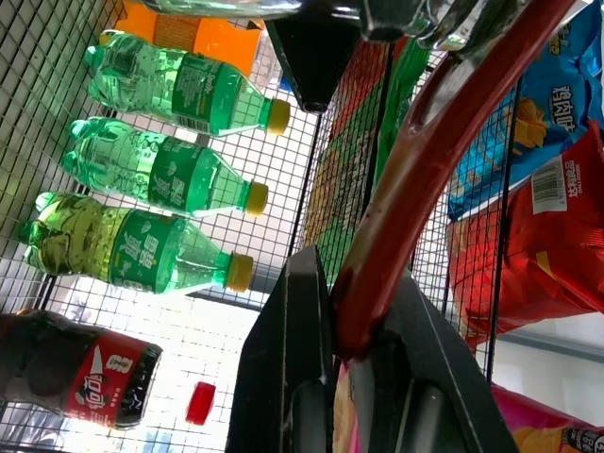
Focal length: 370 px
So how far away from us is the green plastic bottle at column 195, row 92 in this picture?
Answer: about 286mm
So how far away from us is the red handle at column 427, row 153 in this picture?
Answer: about 57mm
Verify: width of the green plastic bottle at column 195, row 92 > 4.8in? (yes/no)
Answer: no
